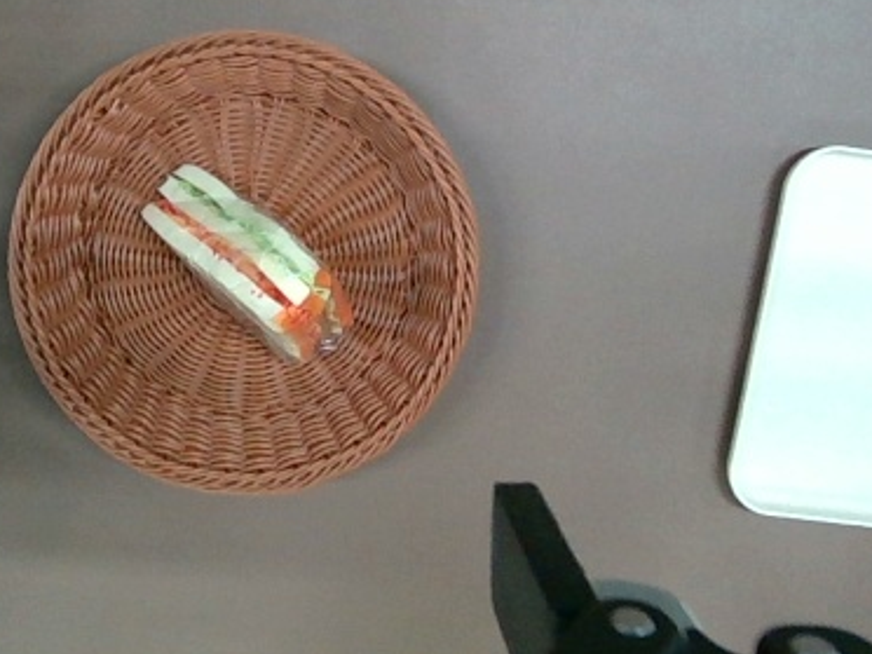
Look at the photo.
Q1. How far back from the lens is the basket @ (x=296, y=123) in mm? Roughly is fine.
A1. Roughly 594 mm

